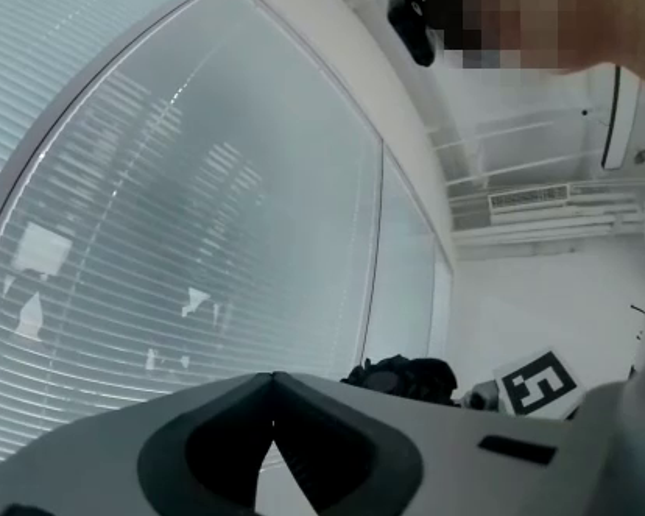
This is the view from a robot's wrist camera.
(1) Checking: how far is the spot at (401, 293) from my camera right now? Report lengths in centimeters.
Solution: 126.1
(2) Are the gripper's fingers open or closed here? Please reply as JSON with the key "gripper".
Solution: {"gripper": "closed"}
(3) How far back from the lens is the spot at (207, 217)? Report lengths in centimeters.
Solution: 44.9
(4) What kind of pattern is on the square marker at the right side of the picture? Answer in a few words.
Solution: Black and white blocky pattern
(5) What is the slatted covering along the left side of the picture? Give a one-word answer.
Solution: Blinds
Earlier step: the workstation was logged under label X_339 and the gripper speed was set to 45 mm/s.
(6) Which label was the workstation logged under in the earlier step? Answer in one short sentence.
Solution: The workstation was logged under label X_339.
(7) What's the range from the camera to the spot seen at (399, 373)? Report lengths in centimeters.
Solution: 14.4
